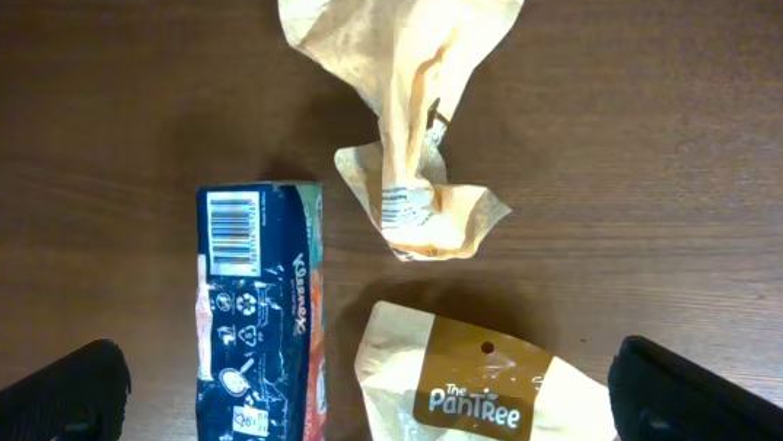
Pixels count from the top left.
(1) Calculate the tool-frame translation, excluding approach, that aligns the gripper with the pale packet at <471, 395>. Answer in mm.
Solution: right: 53 millimetres, down: 155 millimetres
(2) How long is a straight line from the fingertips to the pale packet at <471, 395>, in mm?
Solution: about 208 millimetres
